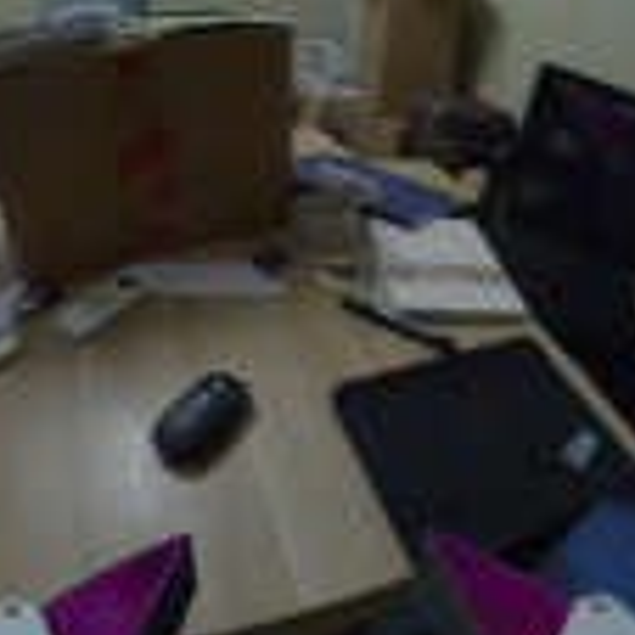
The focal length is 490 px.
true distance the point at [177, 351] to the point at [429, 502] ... 0.299 meters
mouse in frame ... Yes
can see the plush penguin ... No
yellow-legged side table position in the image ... Not in view
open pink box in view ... No
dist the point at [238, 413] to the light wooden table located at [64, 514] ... 0.178 meters
